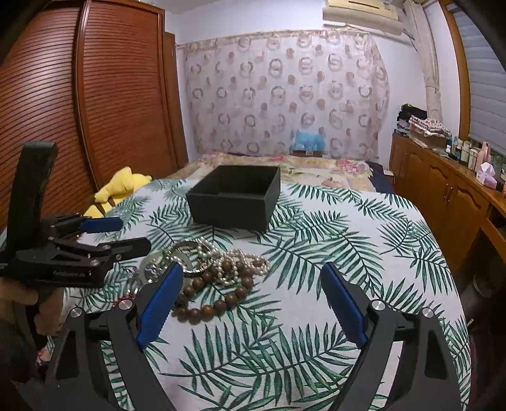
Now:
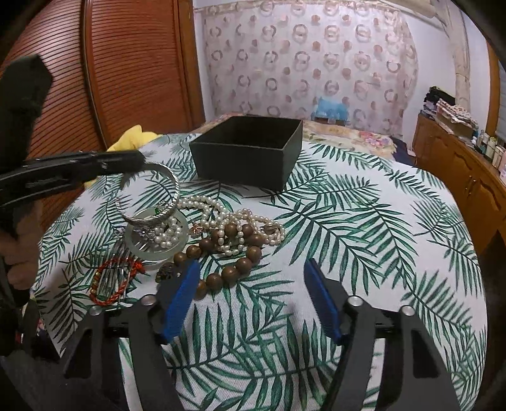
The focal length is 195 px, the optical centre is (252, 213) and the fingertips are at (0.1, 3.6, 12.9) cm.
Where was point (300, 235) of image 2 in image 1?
[283, 265]
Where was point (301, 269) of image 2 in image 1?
[286, 290]
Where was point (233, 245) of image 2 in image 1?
[230, 278]
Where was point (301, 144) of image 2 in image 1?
[279, 187]
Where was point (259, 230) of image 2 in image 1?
[249, 264]
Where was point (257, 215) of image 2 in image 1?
[246, 252]
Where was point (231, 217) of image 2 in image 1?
[226, 256]
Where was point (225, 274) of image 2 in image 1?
[228, 300]
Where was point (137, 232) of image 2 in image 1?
[149, 271]
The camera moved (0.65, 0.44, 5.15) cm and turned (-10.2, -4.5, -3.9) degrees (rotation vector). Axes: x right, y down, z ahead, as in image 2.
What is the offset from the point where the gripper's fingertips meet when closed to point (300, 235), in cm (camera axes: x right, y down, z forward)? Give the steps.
Match in image 1: (283, 265)
Lens distortion: small
With the camera's turn undone = (283, 265) rotated by (10.2, 4.5, 3.9) degrees = (295, 232)
Disparity in x = 295 − 300 = -5 px, too small to triangulate
Depth ≈ 18.5 cm
Right of the camera = (x − centre x) × depth / focal length = (300 − 252) × 18.5 / 195 = 4.6 cm
Down from the camera = (y − centre y) × depth / focal length = (235 − 213) × 18.5 / 195 = 2.1 cm
From the fingertips = (right, down, depth) − fingertips = (4.6, 2.1, 18.5) − (0.1, 3.6, 12.9) = (4.5, -1.5, 5.6) cm
Would the fingertips close on that exact spot? no
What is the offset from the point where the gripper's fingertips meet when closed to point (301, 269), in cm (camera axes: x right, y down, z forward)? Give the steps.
Match in image 1: (286, 290)
Lens distortion: too large to triangulate
Depth ≈ 15.9 cm
Right of the camera ≈ 4.2 cm
Down from the camera ≈ 4.8 cm
From the fingertips = (right, down, depth) − fingertips = (4.2, 4.8, 15.9) − (0.1, 3.6, 12.9) = (4.1, 1.2, 3.0) cm
Would the fingertips close on that exact spot? no
